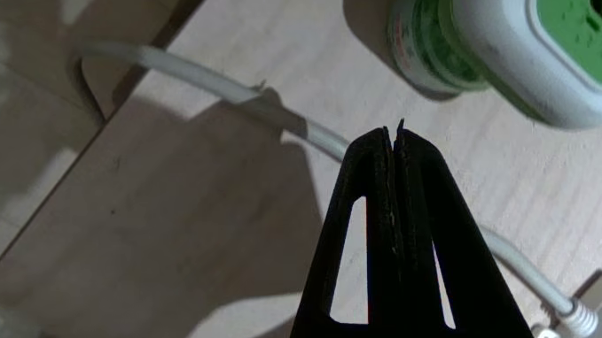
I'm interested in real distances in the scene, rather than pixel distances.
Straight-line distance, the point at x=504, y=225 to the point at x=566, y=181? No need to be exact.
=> about 36 millimetres
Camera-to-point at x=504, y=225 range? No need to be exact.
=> about 236 millimetres
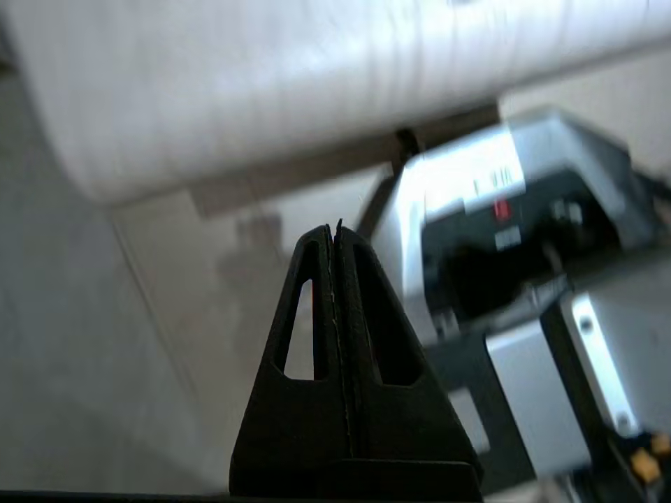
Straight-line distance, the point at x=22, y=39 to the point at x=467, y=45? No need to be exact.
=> about 224 millimetres
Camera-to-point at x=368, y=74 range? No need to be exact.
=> about 231 millimetres
